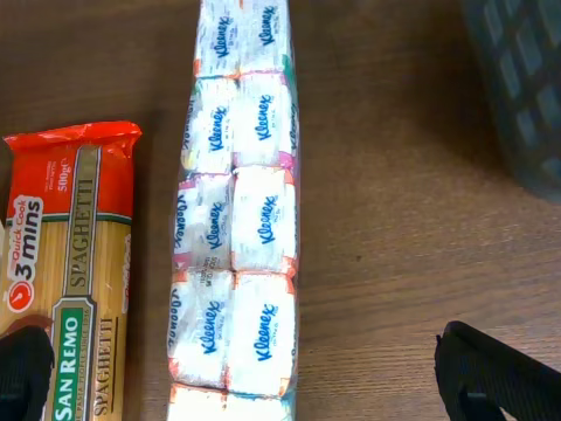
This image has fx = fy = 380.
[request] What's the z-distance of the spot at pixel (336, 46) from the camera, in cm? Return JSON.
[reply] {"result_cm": 28.5}
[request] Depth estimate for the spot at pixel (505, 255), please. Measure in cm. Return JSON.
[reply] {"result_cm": 23.8}
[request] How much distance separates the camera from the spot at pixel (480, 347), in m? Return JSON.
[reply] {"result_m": 0.083}
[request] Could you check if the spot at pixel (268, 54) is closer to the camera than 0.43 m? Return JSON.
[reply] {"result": true}
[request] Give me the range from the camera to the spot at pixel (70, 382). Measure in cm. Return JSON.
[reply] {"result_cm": 20.4}
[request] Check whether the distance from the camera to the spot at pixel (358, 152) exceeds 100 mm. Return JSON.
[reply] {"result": true}
